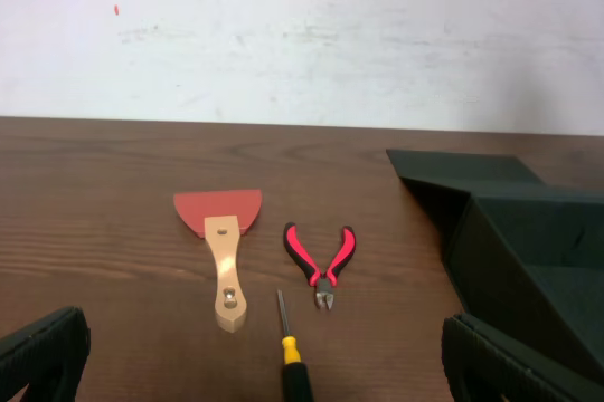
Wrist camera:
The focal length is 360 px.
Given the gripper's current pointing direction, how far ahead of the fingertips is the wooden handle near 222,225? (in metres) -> 0.248 metres.
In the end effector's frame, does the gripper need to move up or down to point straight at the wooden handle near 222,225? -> Down.
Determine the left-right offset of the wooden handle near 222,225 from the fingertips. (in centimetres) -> 4.6 centimetres left.
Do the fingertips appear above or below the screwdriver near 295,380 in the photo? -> Above.
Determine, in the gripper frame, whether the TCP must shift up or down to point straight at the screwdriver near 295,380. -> Down.
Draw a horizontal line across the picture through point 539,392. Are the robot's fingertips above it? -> Yes.
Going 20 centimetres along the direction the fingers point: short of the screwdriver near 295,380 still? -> No.
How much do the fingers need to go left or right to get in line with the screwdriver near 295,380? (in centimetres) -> 1.9 centimetres right.
